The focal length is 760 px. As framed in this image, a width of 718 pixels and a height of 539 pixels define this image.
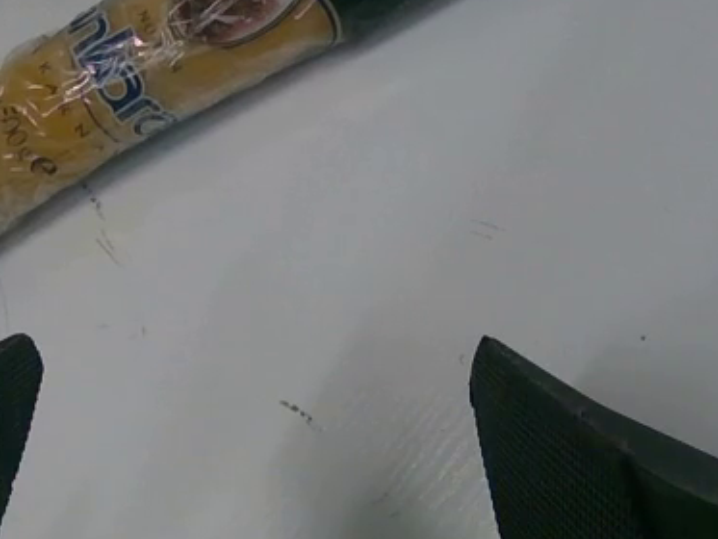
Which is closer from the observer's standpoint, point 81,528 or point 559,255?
point 559,255

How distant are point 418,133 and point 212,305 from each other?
3.37 inches

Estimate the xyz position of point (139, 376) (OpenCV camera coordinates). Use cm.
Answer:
(-7.3, 3.5, 24.5)

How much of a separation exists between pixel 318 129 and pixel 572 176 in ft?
0.277

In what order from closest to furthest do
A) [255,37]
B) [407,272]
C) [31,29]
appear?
[407,272], [255,37], [31,29]

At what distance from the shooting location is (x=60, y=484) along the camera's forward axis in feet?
0.790

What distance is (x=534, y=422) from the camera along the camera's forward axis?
0.362 feet

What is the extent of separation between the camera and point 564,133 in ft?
0.728

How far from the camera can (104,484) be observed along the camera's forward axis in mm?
235

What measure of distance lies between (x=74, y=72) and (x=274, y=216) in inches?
3.34

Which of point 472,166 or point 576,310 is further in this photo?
point 472,166

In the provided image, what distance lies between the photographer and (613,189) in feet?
0.692

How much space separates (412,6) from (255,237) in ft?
0.309

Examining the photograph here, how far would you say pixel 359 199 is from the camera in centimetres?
23.9

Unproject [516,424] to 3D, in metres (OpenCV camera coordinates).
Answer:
(0.024, 0.024, 0.119)

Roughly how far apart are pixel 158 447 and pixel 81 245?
88 mm

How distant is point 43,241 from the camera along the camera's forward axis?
284mm

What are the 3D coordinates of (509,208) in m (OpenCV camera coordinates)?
(0.042, -0.017, 0.220)

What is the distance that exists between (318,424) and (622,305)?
0.287 ft

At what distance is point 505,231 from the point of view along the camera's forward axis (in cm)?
21.7

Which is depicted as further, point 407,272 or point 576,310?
point 407,272

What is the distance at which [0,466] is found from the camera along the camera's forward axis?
0.126 meters

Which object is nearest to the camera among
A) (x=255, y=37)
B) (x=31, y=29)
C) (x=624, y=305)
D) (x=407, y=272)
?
(x=624, y=305)
